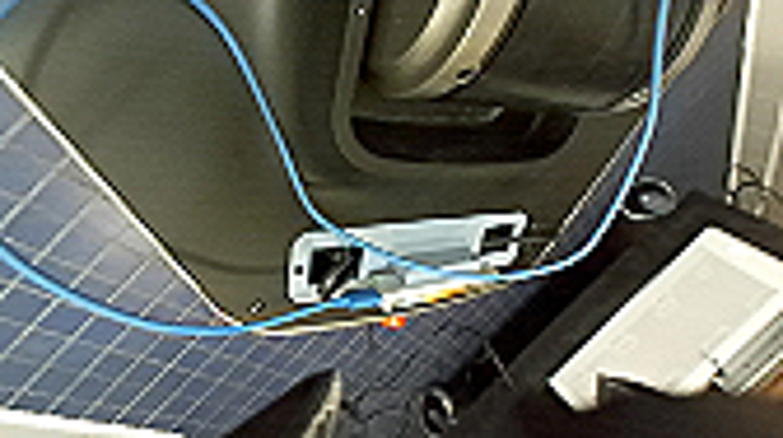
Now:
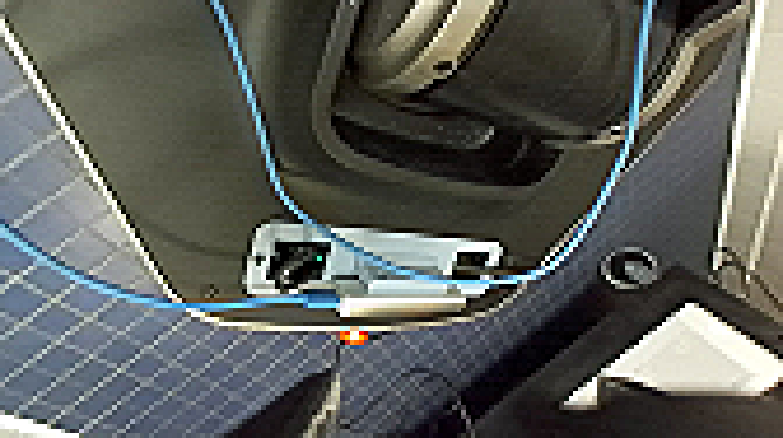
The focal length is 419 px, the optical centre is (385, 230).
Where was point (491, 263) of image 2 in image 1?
[517, 233]
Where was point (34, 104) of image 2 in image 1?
[40, 133]
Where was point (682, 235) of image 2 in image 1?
[697, 157]
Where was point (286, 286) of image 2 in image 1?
[328, 291]
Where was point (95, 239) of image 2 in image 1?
[124, 252]
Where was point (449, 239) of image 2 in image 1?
[475, 218]
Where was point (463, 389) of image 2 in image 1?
[492, 335]
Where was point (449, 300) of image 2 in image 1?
[483, 277]
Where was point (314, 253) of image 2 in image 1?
[350, 258]
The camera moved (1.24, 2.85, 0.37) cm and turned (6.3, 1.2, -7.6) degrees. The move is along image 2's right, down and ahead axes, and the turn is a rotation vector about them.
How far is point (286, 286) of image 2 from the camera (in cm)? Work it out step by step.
In image 1: (328, 291)
Lens distortion: small
Corrected for the turn = (328, 291) rotated by (-6.3, -1.2, 7.6) degrees = (307, 330)
Parallax in y = 330 − 286 = 44 px
Pixels from centre = 330 − 230 = 100 px
Depth = (focal length × move down − pixels from centre × move ahead) / parallax = (419 × 2.85 − 100 × 0.37) / 44 = (1194.15 − 37) / 44 = 1157.15 / 44 = 26.3 cm
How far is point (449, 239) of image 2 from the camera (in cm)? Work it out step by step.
In image 1: (475, 218)
Lens distortion: small
Corrected for the turn = (475, 218) rotated by (-6.3, -1.2, 7.6) degrees = (464, 275)
Parallax in y = 275 − 239 = 36 px
Pixels from centre = 275 − 230 = 45 px
Depth = (focal length × move down − pixels from centre × move ahead) / parallax = (419 × 2.85 − 45 × 0.37) / 36 = (1194.15 − 16.65) / 36 = 1177.5 / 36 = 32.7 cm
